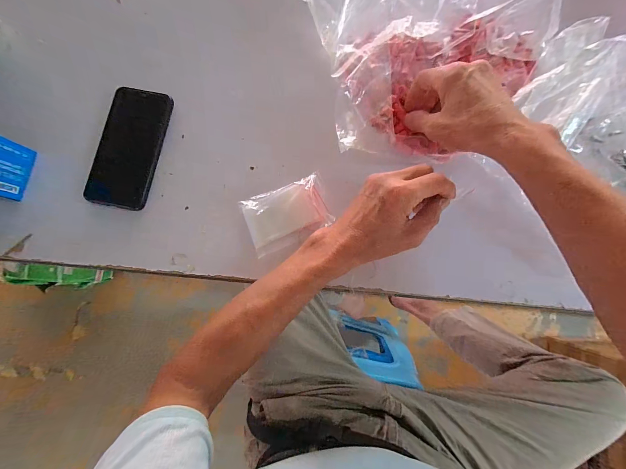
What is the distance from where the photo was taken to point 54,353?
103.3cm

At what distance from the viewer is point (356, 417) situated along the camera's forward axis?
37.5 centimetres

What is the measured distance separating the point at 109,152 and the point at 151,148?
1.98 inches

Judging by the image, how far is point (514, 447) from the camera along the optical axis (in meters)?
0.426

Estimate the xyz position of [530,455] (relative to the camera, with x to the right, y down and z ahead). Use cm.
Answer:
(34.0, 34.5, 42.6)

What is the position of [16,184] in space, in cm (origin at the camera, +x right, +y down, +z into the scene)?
(-39.2, -6.7, 36.0)

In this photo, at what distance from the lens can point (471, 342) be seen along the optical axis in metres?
0.653

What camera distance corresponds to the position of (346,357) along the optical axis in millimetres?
480

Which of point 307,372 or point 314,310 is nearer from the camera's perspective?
point 307,372

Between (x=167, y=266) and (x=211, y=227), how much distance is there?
0.074 meters

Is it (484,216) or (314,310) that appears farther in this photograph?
(314,310)

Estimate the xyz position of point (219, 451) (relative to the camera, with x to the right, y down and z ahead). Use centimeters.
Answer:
(-14.0, 32.6, 40.8)

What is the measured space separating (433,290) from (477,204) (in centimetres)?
12.1

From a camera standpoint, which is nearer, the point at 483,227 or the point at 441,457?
the point at 483,227

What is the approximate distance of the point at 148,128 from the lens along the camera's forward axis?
1.171ft

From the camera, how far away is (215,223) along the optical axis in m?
0.350

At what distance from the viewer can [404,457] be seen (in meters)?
0.324

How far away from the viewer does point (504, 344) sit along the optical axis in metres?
0.606

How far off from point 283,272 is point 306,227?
0.070 meters

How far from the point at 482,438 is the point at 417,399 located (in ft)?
0.344

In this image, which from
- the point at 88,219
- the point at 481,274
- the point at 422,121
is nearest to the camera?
the point at 422,121

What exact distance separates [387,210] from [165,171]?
0.289 meters

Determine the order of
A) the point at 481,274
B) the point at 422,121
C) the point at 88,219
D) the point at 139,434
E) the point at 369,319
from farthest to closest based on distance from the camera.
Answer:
the point at 369,319, the point at 88,219, the point at 481,274, the point at 422,121, the point at 139,434
